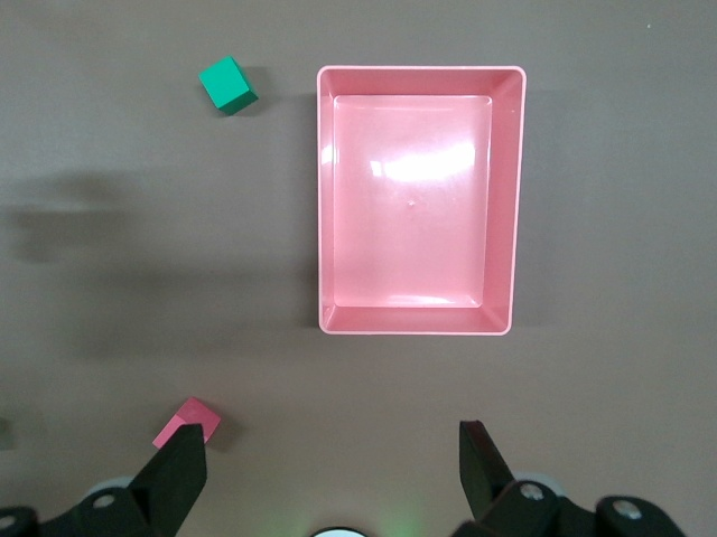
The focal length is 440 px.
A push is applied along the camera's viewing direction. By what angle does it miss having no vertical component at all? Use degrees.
80

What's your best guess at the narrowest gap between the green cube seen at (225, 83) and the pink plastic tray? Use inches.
3.4

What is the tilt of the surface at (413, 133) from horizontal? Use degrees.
0

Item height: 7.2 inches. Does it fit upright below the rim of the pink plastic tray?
No.

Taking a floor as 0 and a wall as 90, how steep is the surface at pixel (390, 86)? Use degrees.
82

